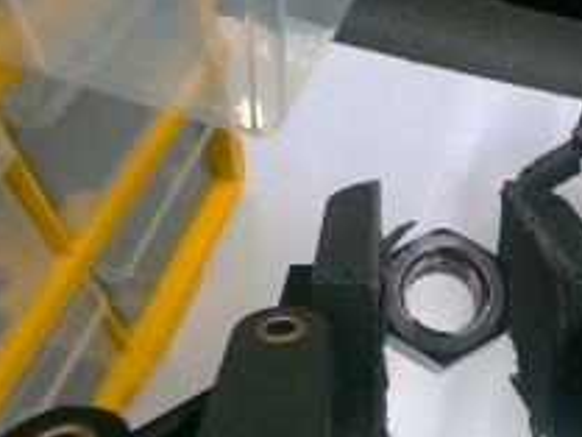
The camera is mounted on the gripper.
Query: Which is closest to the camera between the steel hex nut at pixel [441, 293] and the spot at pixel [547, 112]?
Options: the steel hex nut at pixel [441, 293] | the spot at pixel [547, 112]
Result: the steel hex nut at pixel [441, 293]
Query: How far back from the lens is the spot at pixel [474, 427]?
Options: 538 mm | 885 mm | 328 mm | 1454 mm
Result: 328 mm
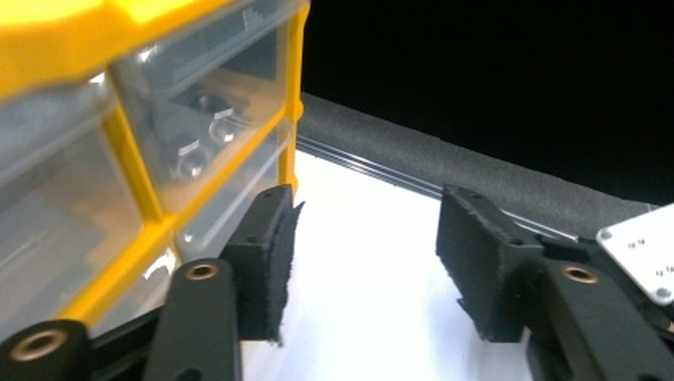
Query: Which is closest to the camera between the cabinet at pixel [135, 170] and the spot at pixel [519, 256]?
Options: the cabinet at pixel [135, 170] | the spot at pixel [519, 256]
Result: the spot at pixel [519, 256]
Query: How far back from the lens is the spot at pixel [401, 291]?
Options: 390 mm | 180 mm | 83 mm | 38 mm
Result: 390 mm
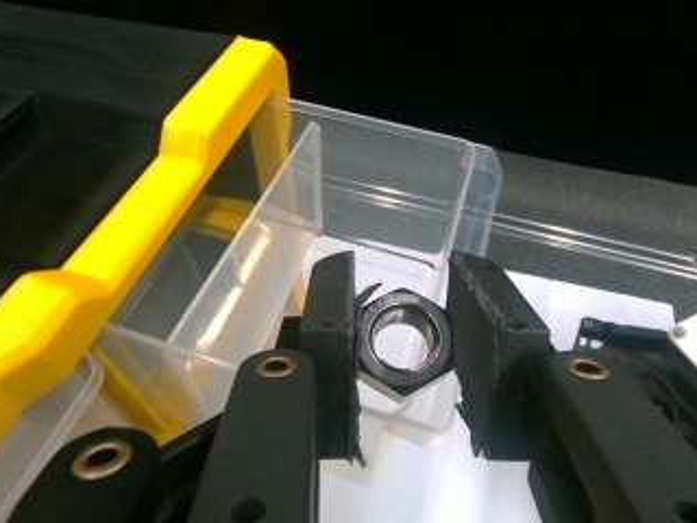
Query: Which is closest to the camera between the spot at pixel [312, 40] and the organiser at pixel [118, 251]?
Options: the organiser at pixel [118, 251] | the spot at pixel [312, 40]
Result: the organiser at pixel [118, 251]
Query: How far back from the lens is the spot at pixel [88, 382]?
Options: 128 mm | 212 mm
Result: 128 mm
